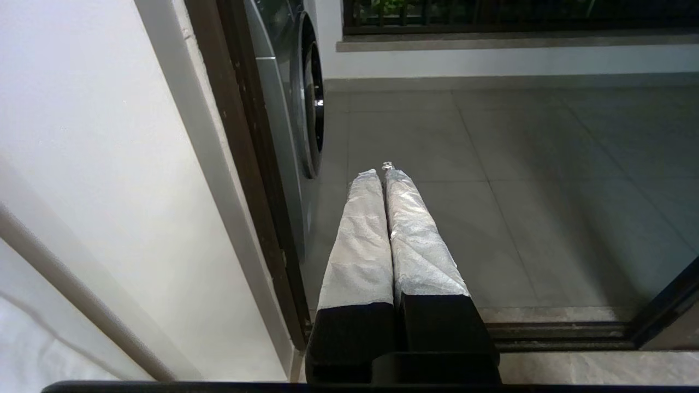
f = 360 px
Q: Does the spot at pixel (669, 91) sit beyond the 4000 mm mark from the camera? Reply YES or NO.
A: NO
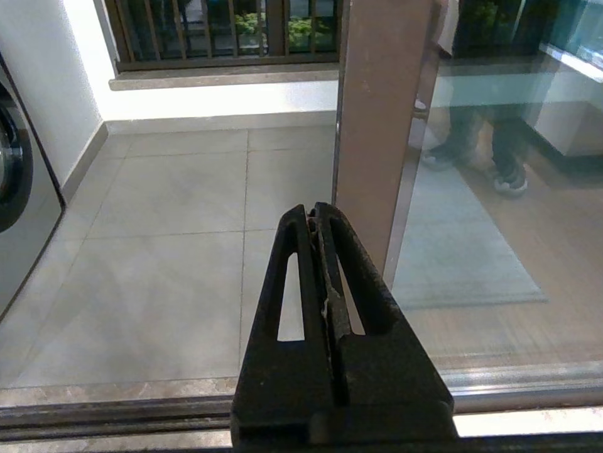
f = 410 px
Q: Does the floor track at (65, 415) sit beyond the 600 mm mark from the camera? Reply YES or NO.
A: YES
